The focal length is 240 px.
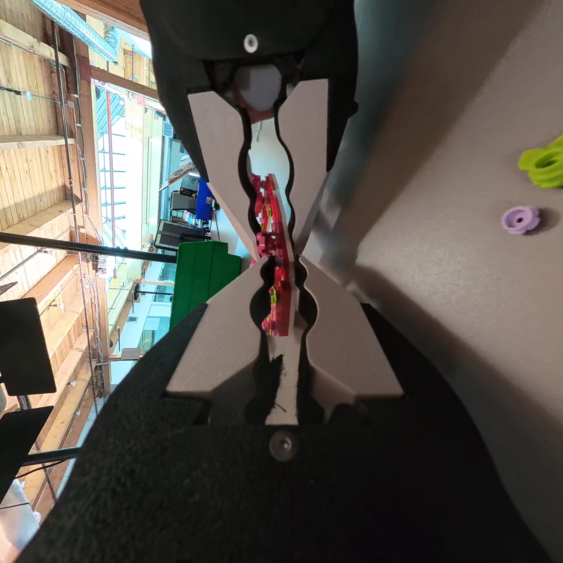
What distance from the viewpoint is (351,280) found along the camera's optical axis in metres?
0.14

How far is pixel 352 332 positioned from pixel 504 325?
0.04m

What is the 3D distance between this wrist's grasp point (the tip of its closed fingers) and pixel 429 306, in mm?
87

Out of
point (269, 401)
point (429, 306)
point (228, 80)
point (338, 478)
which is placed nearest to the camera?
point (338, 478)

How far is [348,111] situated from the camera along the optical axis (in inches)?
4.60

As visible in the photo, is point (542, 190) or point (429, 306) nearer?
point (542, 190)

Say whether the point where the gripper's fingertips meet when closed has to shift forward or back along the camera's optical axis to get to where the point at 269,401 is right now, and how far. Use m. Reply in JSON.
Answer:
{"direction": "forward", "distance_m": 0.070}

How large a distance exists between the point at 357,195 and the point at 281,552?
0.479 feet

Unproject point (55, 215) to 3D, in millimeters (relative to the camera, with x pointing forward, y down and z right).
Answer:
(4350, -1207, -4161)

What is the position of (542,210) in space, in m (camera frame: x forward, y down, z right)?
(0.065, -0.020, 0.072)

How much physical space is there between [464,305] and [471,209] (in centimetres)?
3.3

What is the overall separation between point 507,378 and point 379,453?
0.05 meters

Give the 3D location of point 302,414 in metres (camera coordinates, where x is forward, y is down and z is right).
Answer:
(0.167, 0.094, 0.015)

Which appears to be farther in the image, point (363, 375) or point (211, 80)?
point (211, 80)

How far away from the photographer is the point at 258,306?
0.10 meters

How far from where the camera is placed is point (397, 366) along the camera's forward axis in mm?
71

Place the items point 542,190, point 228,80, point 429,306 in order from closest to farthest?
1. point 542,190
2. point 429,306
3. point 228,80

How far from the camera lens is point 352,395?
0.06 meters

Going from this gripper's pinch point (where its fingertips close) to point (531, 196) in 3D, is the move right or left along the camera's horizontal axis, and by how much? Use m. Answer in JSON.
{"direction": "right", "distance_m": 0.071}

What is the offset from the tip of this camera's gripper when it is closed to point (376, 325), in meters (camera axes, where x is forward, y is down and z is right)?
(-0.067, 0.031, 0.034)

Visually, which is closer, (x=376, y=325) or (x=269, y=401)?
(x=376, y=325)

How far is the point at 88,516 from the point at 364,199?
0.15 m

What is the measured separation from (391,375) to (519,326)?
0.04 meters

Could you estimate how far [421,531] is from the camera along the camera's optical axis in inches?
1.55

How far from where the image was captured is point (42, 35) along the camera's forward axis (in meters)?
3.78

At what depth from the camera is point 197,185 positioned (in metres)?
2.36

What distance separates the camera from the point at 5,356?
434mm
